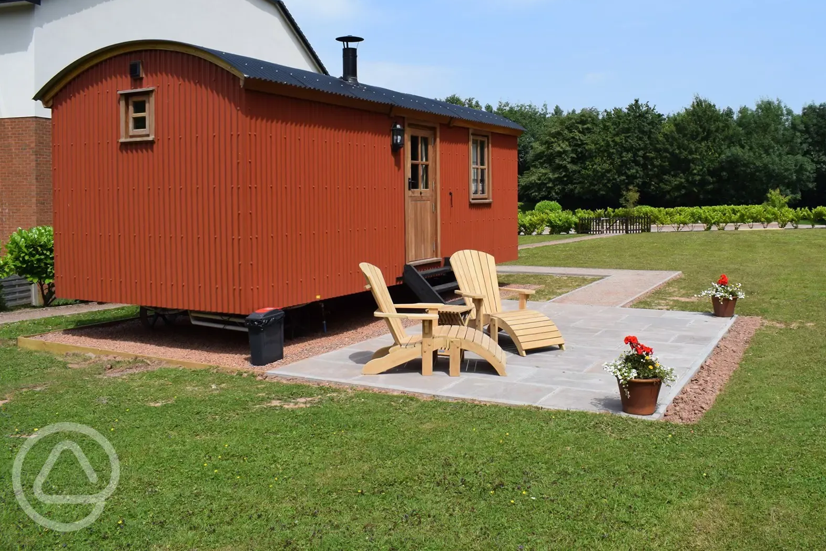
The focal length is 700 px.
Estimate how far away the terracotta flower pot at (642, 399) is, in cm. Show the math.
Edges: (618, 385), (661, 385)
Actual span ~ 33.6 cm
Span in pixels = 661 - 618 = 43 px
Distance from the camera = focal length * actual span / span in pixels = 700 * 33.6 / 43 = 547.0 cm
